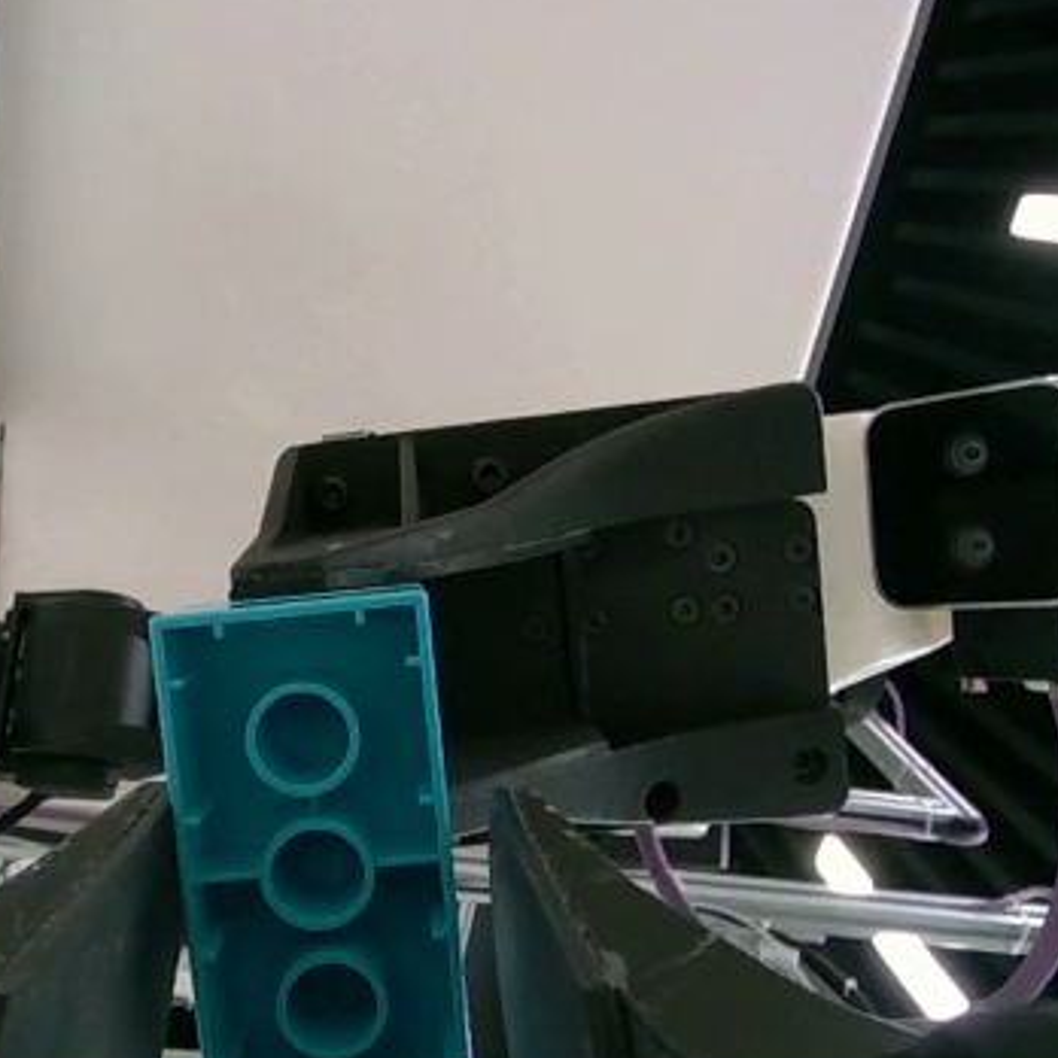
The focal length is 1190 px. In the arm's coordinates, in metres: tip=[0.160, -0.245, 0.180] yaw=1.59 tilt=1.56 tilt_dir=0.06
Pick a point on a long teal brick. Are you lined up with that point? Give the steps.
Long teal brick: at (311, 877)
Where the gripper would land if lowered vertically: (320, 802)
Error right in the image ≈ -0.004 m
Error up in the image ≈ 0.009 m, after correcting for the viewing angle (in raw pixels, the point is below the landing spot)
Image right, in the arm's axes = (cos(yaw), sin(yaw)) = (cos(1.59), sin(1.59)) = (-0.019, 1.000)
Image up, in the arm's axes = (-sin(yaw), cos(yaw)) = (-1.000, -0.019)
Move = error right × image right + error up × image up = -0.004 × (-0.019, 1.000) + 0.009 × (-1.000, -0.019) = (-0.009, -0.004) m
Target = tip + move = (0.160, -0.245) + (-0.009, -0.004) = (0.151, -0.249) m
Distance to move = √((-0.009)² + (-0.004)²) = 0.010 m
Lined up (within 0.02 m)? 0.010 < 0.02, so yes
